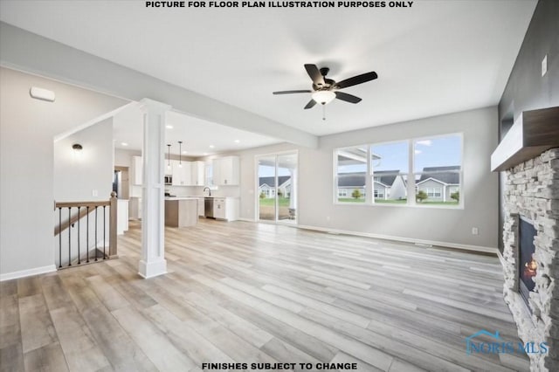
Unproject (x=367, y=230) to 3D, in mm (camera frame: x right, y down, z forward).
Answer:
(2170, 1090, 5723)

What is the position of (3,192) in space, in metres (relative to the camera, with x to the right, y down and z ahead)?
(-3.57, 0.08, 3.00)

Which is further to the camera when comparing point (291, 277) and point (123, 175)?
point (123, 175)

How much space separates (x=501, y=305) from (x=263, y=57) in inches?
143

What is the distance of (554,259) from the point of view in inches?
47.2

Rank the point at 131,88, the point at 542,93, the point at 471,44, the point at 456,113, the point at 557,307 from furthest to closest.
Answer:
the point at 456,113
the point at 131,88
the point at 471,44
the point at 542,93
the point at 557,307

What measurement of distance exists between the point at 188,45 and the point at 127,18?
1.84 ft

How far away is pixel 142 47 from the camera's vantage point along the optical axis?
98.0 inches

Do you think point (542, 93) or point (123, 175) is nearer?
point (542, 93)

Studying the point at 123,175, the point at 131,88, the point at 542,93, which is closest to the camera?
the point at 542,93

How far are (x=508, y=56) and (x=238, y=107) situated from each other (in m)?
3.78

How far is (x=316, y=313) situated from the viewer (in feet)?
7.15

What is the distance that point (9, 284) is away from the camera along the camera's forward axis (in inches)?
111

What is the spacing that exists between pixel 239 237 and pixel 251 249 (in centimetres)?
122

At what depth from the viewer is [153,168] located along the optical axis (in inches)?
124

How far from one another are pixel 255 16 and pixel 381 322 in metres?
2.92

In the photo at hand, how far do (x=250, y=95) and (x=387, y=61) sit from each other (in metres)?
2.04

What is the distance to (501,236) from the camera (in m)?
4.02

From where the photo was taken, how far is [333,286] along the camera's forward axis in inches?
109

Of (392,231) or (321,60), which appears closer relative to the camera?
(321,60)

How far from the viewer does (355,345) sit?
1.74 meters

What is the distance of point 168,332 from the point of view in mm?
1896

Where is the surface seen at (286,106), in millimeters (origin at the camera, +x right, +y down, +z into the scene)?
(122, -1469, 4301)
